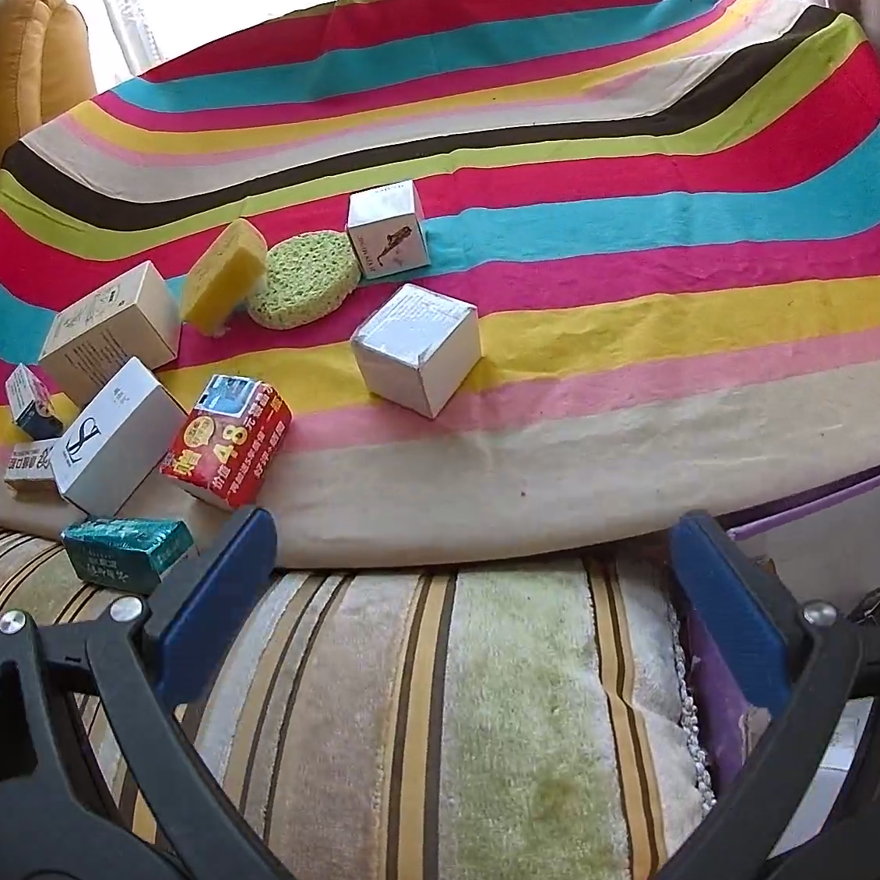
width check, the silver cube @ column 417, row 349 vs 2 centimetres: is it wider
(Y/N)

Y

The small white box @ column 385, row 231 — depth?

Roughly 26.0 centimetres.

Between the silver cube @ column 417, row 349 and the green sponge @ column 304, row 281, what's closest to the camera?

The silver cube, I think.

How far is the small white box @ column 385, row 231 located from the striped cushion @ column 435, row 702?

About 23.1 centimetres.

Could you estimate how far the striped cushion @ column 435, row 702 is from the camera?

11.9 centimetres.

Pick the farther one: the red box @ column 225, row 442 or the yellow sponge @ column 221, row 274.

The yellow sponge.

